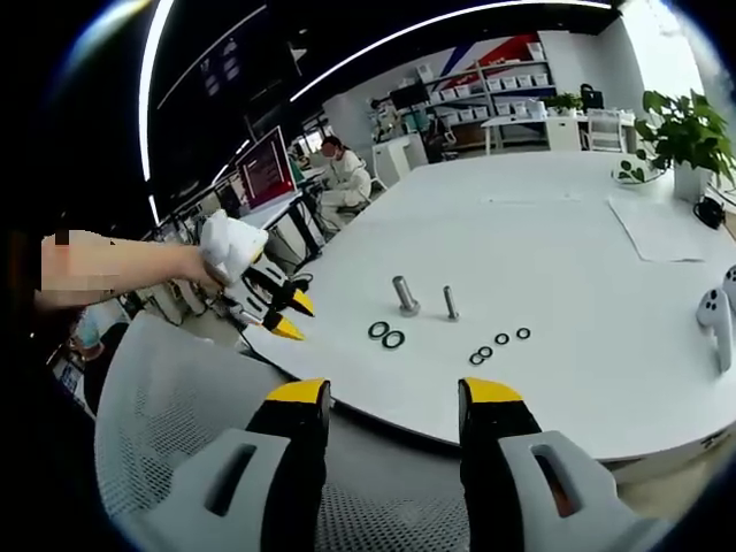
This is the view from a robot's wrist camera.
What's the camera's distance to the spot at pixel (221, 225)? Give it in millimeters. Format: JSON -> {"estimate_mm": 218}
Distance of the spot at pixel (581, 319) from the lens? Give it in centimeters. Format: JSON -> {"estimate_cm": 23.9}
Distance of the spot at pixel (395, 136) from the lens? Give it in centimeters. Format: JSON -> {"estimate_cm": 381.2}
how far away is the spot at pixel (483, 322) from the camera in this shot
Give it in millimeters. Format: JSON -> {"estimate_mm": 314}
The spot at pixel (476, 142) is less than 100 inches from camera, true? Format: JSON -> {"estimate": false}
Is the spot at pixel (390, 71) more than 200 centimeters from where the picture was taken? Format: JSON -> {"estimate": true}
